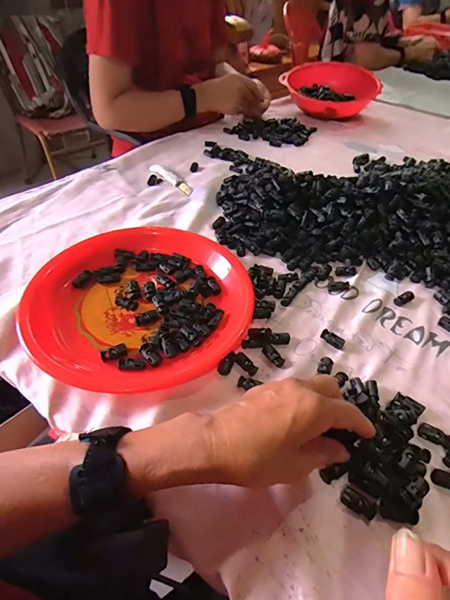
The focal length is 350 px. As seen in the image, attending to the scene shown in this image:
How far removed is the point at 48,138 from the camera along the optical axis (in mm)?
1295

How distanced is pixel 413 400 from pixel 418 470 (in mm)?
68

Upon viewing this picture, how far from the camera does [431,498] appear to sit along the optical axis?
0.972ft

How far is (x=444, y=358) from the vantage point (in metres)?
0.398

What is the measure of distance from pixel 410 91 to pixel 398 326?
956 mm

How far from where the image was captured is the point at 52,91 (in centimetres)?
135.0

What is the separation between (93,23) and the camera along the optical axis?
2.162ft

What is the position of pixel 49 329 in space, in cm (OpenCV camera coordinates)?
(-19.5, 3.3, 39.4)

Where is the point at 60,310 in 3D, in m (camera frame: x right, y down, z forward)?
(-0.193, 0.012, 0.417)

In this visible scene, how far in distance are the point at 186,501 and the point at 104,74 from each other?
80.8cm

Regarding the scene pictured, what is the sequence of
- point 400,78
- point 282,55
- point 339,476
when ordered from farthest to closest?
point 282,55, point 400,78, point 339,476

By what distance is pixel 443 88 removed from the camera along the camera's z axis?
1.095 meters

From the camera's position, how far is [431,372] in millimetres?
382

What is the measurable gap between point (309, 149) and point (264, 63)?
4.712 ft

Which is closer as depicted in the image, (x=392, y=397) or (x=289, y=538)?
(x=289, y=538)

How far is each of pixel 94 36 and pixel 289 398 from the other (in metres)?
0.764

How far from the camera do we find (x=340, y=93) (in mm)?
924

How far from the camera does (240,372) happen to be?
373 mm

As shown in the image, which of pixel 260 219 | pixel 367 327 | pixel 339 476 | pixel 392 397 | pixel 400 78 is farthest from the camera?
pixel 400 78

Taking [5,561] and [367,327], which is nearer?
[5,561]

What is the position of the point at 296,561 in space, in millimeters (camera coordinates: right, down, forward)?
(52, 191, 259)

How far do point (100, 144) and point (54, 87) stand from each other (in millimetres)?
279

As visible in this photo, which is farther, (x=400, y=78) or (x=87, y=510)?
(x=400, y=78)
